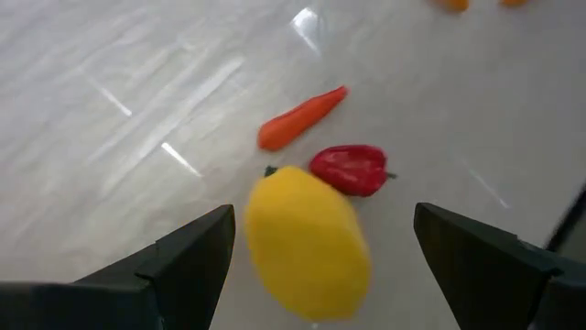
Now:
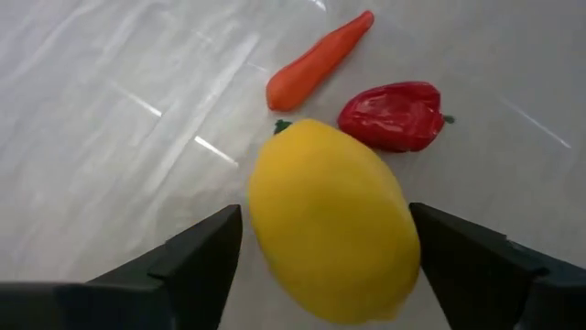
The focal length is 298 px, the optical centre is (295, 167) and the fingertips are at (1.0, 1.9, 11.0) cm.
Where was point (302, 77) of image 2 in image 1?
[287, 129]
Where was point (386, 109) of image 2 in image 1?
[346, 163]
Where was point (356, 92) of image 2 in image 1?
[326, 146]
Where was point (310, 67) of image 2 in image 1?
[294, 122]
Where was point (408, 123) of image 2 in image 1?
[361, 175]
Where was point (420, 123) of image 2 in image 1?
[369, 177]
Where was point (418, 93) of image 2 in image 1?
[370, 155]
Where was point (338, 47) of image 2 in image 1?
[317, 110]
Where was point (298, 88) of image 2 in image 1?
[283, 136]
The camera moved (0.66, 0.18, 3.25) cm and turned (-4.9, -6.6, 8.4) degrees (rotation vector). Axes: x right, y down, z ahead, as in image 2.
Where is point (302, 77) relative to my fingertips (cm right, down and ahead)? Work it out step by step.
Match in image 1: (287, 129)
Lens distortion: small
With the camera's turn undone = (287, 129) rotated by (4.9, 6.6, -8.4) degrees = (314, 102)
Shift in y = 102 − 77 = 25 px
Pixels from centre = 102 − 167 = -65 px
Depth = (focal length × move down − pixels from centre × move ahead) / shift = (298 × 0.18 − (-65) × 3.25) / 25 = (53.64 − (-211.25)) / 25 = 264.89 / 25 = 10.6 cm
Right of the camera = (x − centre x) × depth / focal length = (302 − 295) × 10.6 / 298 = 0.2 cm
Down from the camera = (y − centre y) × depth / focal length = (77 − 167) × 10.6 / 298 = -3.2 cm
From the fingertips = (right, down, depth) − fingertips = (0.2, -3.2, 10.6) − (1.0, 1.9, 11.0) = (-0.8, -5.1, -0.4) cm
If I closed now, would that point be between the fingertips? no
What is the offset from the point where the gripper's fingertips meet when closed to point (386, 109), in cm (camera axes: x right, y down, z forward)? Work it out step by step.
Match in image 1: (346, 163)
Lens distortion: small
With the camera's turn undone = (346, 163) rotated by (4.9, 6.6, -8.4) degrees = (379, 127)
Shift in y = 127 − 109 = 18 px
Pixels from centre = 127 − 167 = -40 px
Depth = (focal length × move down − pixels from centre × move ahead) / shift = (298 × 0.18 − (-40) × 3.25) / 18 = (53.64 − (-130)) / 18 = 183.64 / 18 = 10.2 cm
Right of the camera = (x − centre x) × depth / focal length = (386 − 295) × 10.2 / 298 = 3.1 cm
Down from the camera = (y − centre y) × depth / focal length = (109 − 167) × 10.2 / 298 = -2.0 cm
From the fingertips = (right, down, depth) − fingertips = (3.1, -2.0, 10.2) − (1.0, 1.9, 11.0) = (2.1, -3.9, -0.8) cm
If I closed now, would that point be between the fingertips? no
